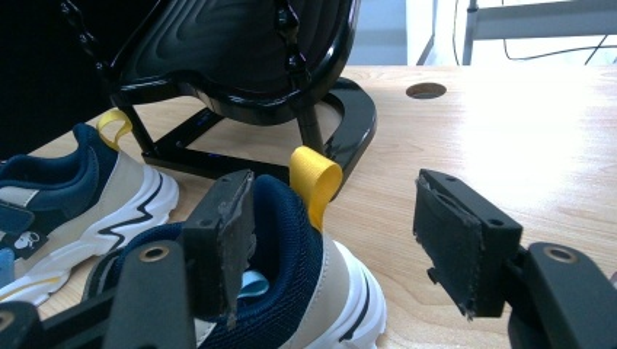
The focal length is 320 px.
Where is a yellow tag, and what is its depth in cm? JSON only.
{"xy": [316, 173], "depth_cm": 13.3}
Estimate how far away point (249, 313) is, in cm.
12.3
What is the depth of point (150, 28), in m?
0.37
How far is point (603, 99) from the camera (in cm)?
31.9
